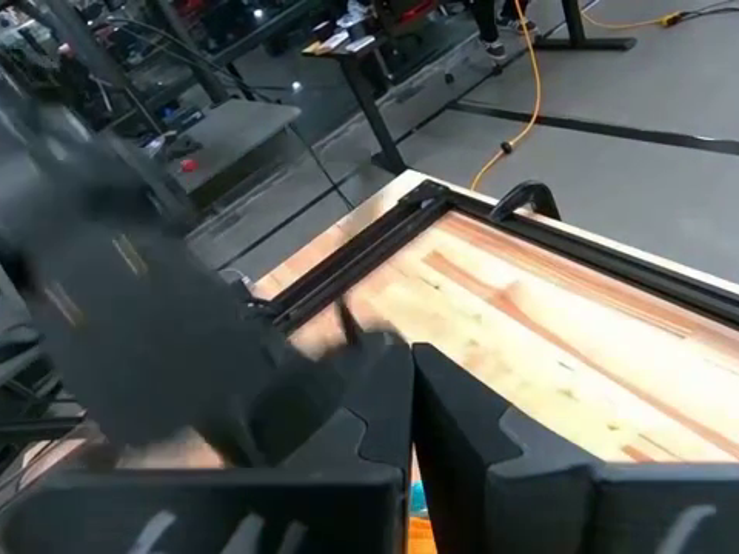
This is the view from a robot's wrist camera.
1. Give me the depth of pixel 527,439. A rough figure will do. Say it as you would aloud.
sixty-five millimetres
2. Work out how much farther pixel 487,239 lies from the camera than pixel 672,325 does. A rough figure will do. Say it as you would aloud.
two hundred eight millimetres
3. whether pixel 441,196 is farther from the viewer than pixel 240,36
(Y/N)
N
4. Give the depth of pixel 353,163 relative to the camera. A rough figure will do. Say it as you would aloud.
three thousand two hundred eight millimetres
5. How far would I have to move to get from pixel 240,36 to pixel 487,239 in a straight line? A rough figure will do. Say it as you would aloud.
three thousand three hundred forty-seven millimetres
